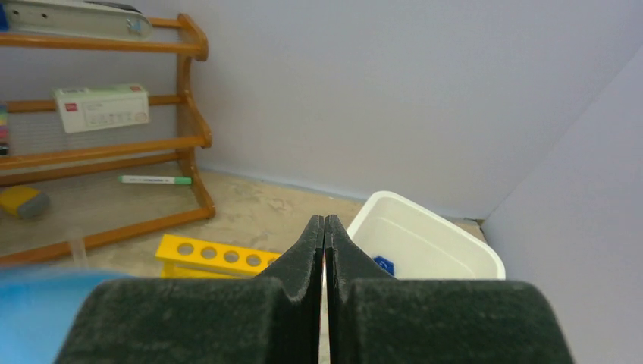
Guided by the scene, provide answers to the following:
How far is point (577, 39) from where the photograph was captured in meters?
0.585

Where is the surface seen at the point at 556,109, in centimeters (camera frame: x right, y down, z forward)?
(48.1, -16.2, 68.0)

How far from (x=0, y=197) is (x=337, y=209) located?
1.918 ft

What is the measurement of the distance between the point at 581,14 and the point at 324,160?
535 mm

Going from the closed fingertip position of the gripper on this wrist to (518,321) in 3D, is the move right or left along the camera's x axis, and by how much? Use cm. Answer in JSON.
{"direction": "right", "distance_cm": 2.0}

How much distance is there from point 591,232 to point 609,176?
4.38 inches

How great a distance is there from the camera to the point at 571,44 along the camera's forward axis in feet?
1.940

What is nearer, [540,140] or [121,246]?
[121,246]

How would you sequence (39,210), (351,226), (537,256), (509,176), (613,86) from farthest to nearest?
(509,176), (537,256), (613,86), (39,210), (351,226)

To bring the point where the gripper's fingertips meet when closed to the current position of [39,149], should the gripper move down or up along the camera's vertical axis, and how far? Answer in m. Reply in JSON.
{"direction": "up", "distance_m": 0.065}

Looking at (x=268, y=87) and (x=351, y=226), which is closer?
(x=351, y=226)

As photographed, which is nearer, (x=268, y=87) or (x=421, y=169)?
(x=268, y=87)

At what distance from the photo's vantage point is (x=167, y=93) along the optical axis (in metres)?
0.595

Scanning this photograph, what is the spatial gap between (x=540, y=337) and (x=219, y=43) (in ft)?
2.034

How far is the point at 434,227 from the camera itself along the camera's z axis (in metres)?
0.537

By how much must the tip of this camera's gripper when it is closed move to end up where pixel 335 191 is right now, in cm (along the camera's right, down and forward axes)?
(2.1, -0.4, 64.3)

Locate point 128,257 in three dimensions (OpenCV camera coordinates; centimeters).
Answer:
(-31.6, 11.2, 51.4)

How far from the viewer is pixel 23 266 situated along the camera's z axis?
44.4cm

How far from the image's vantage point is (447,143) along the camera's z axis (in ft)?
2.375

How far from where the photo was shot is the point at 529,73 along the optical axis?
0.624 metres

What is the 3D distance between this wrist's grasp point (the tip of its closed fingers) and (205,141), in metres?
0.437

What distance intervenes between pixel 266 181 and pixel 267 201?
6.9 cm

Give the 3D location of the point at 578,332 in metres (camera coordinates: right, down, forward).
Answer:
(0.473, 0.275, 0.609)

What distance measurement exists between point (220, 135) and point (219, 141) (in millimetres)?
15

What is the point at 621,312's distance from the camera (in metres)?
0.550

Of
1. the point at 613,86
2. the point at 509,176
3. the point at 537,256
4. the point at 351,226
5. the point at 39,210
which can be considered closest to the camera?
the point at 351,226

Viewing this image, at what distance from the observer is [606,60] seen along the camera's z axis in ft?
2.017
